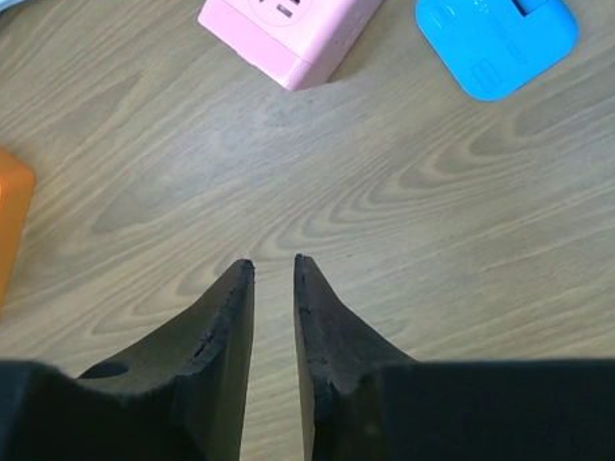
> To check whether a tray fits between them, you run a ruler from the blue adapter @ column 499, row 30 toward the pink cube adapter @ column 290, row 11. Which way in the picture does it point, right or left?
left
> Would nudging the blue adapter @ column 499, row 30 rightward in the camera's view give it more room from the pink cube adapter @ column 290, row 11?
yes
